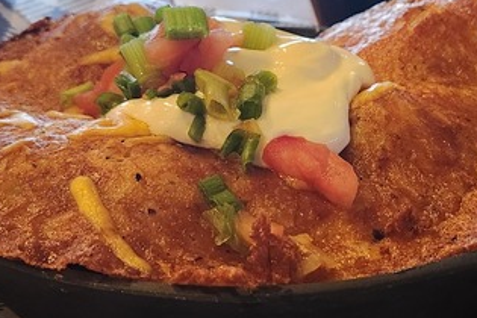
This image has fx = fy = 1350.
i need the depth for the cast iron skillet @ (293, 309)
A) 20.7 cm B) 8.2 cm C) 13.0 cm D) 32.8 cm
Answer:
D) 32.8 cm
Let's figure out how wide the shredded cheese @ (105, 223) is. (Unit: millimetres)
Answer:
5 mm
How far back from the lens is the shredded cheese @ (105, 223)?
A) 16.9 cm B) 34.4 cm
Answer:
B) 34.4 cm
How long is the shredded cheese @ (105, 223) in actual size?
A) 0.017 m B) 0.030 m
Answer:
B) 0.030 m
